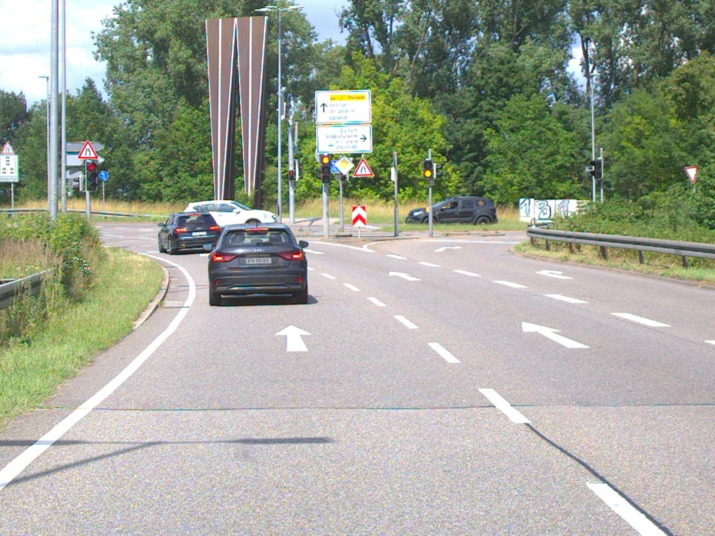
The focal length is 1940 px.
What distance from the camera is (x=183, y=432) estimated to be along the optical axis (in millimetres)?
14071

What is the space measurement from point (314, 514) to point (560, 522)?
1.27 metres

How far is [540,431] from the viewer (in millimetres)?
14221

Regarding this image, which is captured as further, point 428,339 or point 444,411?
point 428,339

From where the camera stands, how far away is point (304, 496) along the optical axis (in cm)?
1080

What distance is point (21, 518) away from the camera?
32.5ft

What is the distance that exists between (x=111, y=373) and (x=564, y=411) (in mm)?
5615

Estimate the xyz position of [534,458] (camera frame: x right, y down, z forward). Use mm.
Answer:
(1134, 1217, 12488)

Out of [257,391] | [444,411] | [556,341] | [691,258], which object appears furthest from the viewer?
[691,258]

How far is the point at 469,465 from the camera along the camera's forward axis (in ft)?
39.9

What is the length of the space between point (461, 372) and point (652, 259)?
29532 mm

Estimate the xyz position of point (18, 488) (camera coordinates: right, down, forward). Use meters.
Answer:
(-1.93, 1.25, 10.99)

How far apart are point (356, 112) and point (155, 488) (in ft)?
219

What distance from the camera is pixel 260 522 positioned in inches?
388

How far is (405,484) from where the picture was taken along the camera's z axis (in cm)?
1128

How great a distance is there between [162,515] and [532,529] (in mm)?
1885

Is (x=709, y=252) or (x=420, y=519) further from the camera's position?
(x=709, y=252)

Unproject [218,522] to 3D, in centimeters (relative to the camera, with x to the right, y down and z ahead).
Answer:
(-70, 128, 980)

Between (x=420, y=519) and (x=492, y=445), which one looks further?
(x=492, y=445)

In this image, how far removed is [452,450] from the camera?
12880mm

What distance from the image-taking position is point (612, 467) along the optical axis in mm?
12132

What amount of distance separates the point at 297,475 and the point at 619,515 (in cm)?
225

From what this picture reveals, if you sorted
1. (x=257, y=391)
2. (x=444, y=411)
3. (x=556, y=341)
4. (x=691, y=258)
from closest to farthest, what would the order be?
(x=444, y=411)
(x=257, y=391)
(x=556, y=341)
(x=691, y=258)
